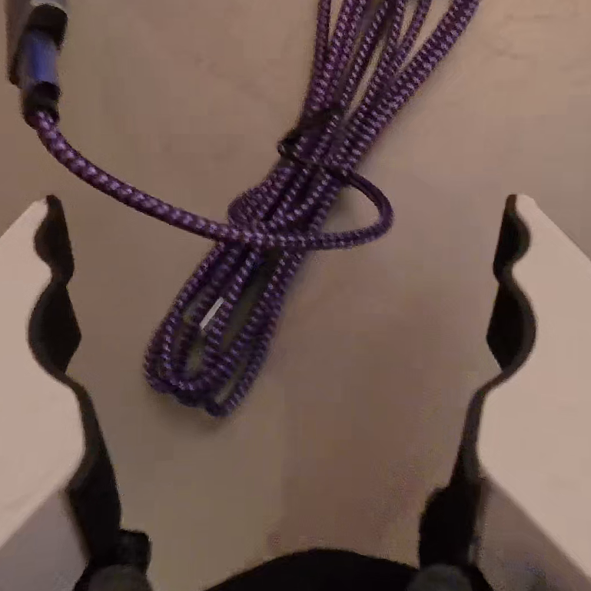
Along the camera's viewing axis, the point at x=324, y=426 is 7.3 inches out.
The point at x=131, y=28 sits 7.6 inches from the camera.
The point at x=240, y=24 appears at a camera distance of 7.6 inches.
